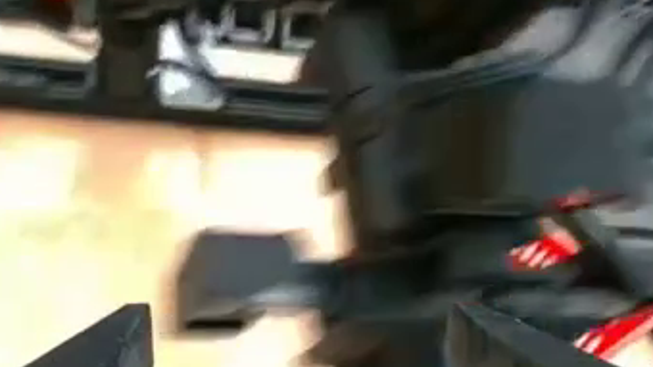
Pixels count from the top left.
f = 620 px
Who's closer to the camera, point <177, 102> or point <114, 316>?
Point <114, 316>.
Can you see whether point <484, 10> or point <185, 281> is farther from the camera?
Point <484, 10>.
Checking: how far is point <120, 104> from my camera right now (meters)?
Roughly 0.511 m.
Length of the straight line joining point <185, 281> and point <120, 104> (meters)?
Roughly 0.382 m.
